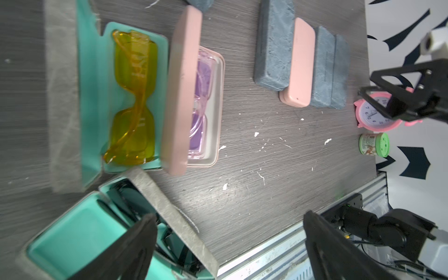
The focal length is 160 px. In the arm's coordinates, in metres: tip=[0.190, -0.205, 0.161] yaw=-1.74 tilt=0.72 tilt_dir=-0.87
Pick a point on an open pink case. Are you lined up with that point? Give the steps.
Open pink case: pixel (182, 96)
Going straight down, the gripper lands at: (176, 178)
Offset right in the picture ≈ -0.014 m (as if seen from straight overhead; perspective puts the point's pixel right of the landing spot)
Offset up in the picture ≈ 0.088 m
Picture right, in the arm's axes = (cos(yaw), sin(yaw)) = (cos(-1.74), sin(-1.74)) = (-0.168, -0.986)
Picture up, in the arm's axes = (-sin(yaw), cos(yaw)) = (0.986, -0.168)
Move = offset right × picture right + offset up × picture up = -0.014 × (-0.168, -0.986) + 0.088 × (0.986, -0.168) = (0.089, -0.001) m
Target = tip + move = (0.190, -0.205) + (0.089, -0.001) = (0.279, -0.206) m
Length of the move = √(0.089² + (-0.001)²) = 0.089 m
Lined up (within 0.02 m)? 0.089 ≥ 0.02, so no
